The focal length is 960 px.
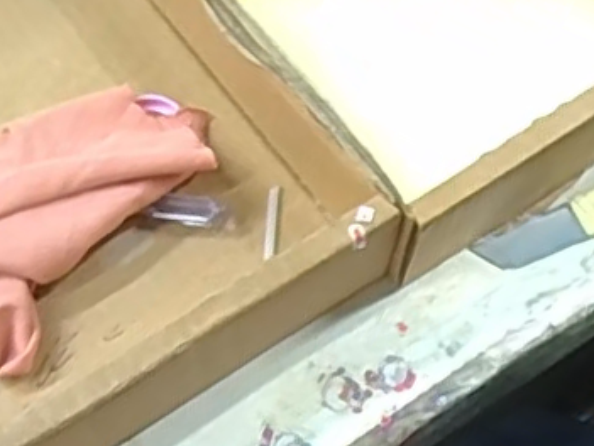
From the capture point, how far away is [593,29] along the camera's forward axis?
45.9 centimetres

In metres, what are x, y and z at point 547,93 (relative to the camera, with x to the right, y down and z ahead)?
(0.115, -0.059, 0.453)

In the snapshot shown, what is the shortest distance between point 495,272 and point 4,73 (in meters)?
0.24

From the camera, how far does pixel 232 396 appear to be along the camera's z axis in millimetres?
376

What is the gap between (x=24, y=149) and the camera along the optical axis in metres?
0.39

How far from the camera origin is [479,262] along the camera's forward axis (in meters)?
0.41

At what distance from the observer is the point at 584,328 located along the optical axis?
15.82 inches

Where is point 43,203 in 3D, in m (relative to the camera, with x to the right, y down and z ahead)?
(-0.101, -0.008, 0.375)

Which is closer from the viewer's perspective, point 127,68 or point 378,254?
point 378,254

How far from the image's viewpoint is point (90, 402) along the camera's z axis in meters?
0.32

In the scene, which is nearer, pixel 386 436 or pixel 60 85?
pixel 386 436

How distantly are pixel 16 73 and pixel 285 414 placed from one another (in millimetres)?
206

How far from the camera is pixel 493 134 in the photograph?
17.80 inches

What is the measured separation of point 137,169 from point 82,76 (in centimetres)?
8.4

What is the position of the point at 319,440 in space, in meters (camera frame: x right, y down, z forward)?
(0.009, 0.085, 0.369)

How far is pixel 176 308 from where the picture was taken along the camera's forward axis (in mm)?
390

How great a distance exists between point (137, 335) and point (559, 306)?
17.3cm

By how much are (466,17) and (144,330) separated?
216mm

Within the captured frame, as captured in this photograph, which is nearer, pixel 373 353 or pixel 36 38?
pixel 373 353

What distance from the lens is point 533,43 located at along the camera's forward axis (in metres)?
0.46

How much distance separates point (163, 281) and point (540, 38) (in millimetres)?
212
